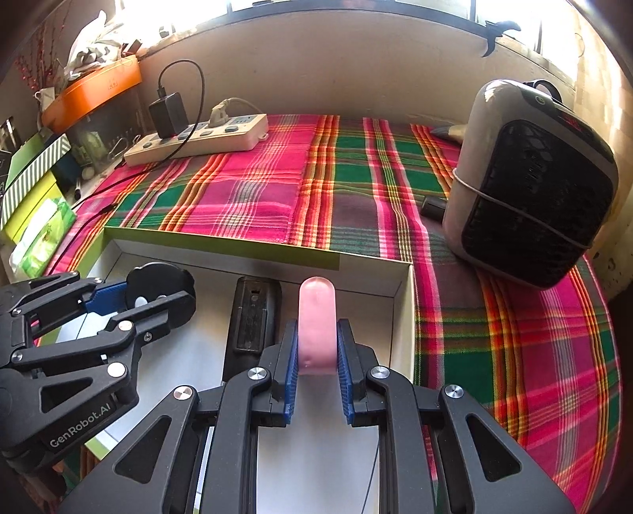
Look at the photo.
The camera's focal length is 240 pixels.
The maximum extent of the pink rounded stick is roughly 0.05 m.
